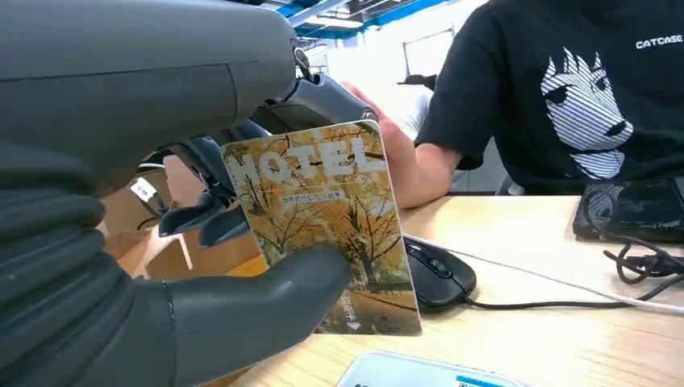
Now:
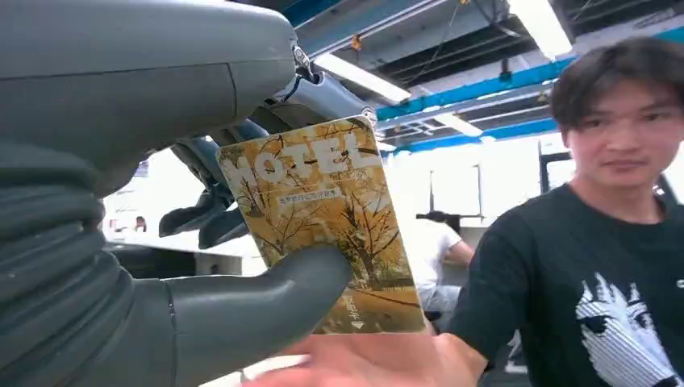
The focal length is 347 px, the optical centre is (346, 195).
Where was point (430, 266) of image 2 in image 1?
[413, 130]
